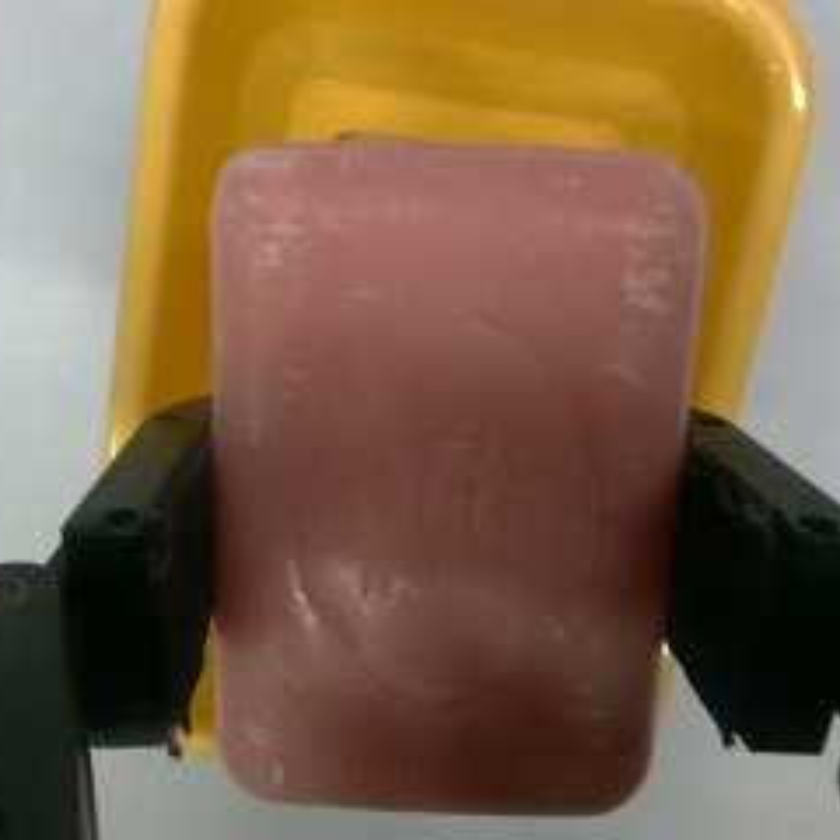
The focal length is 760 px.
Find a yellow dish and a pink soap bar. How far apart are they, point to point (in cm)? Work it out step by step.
Yellow dish: pixel (670, 78), depth ≈ 11.6 cm
Pink soap bar: pixel (460, 285), depth ≈ 6.8 cm
Gap in the image plane ≈ 5.6 cm
Depth gap = 11.6 − 6.8 = 4.8 cm
Distance = √(gap in the image plane² + depth gap²) = √(5.6² + 4.8²) = 7.4 cm
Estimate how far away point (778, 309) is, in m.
0.14
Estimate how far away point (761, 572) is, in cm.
6.7
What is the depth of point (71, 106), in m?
0.14
